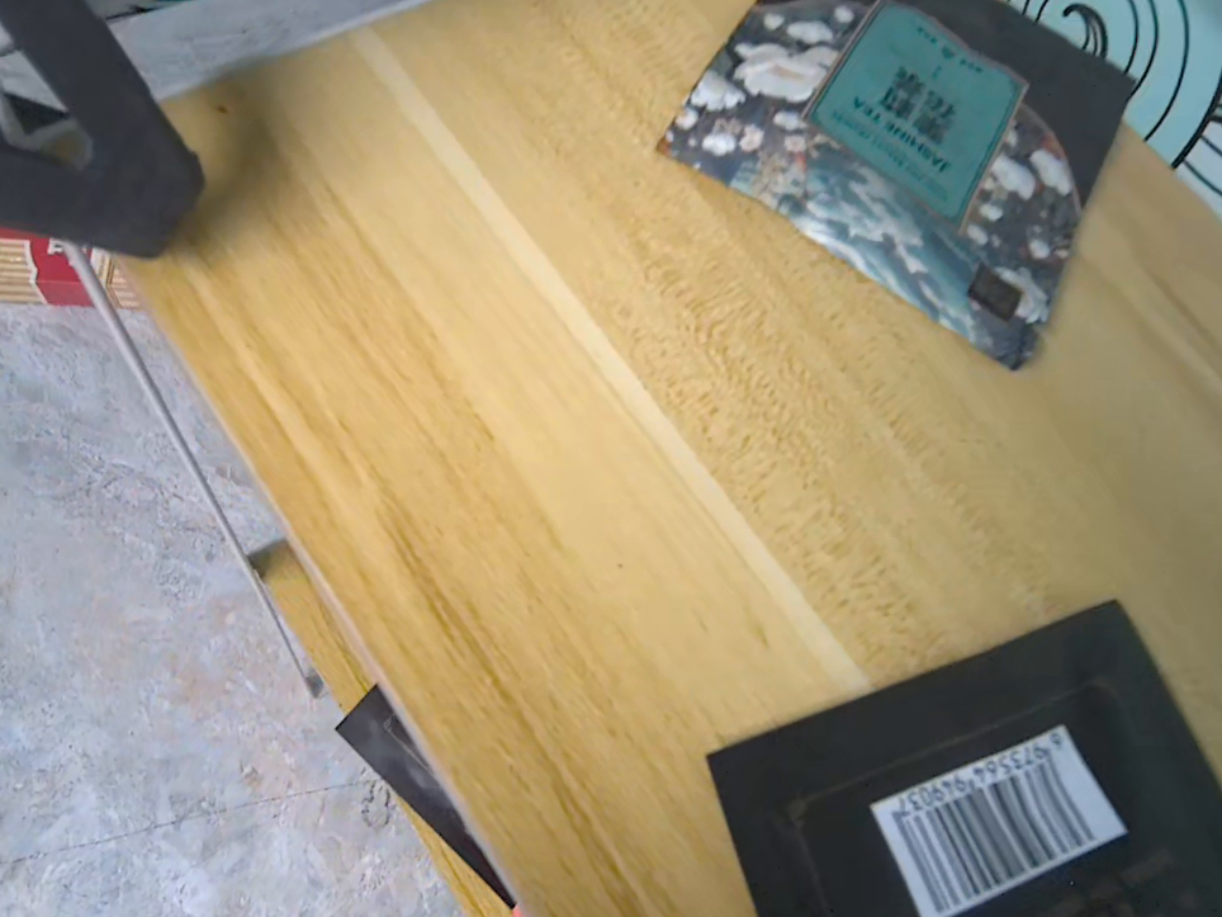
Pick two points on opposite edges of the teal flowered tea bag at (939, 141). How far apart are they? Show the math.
Physical size ~ 7.8 cm
Edges: (744, 19), (1075, 226)
Apparent size = sqrt((1075 - 744)**2 + (226 - 19)**2) = 390 px
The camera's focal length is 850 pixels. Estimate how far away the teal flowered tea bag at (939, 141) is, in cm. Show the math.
Depth = focal length * physical size / apparent size = 850 * 7.8 / 390 = 17.0 cm
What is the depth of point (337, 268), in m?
0.138
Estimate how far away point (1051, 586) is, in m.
0.143
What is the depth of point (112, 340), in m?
0.472
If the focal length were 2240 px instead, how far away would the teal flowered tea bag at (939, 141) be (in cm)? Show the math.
Depth = focal length * physical size / apparent size = 2240 * 7.8 / 390 = 44.8 cm
